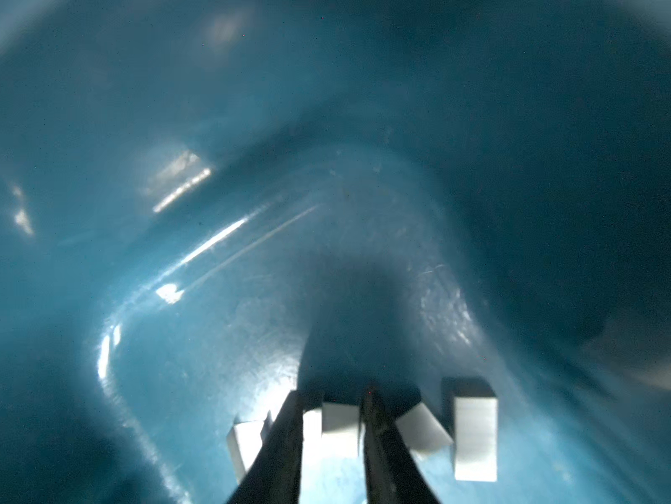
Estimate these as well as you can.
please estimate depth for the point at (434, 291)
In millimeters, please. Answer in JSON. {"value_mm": 86}
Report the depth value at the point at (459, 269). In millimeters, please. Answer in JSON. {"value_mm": 83}
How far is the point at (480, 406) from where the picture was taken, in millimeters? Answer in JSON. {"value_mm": 88}
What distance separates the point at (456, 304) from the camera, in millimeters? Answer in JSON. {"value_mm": 86}
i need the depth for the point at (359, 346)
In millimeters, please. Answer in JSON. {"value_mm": 92}
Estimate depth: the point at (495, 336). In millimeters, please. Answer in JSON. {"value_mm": 86}
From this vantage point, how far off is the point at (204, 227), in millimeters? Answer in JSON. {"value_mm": 89}
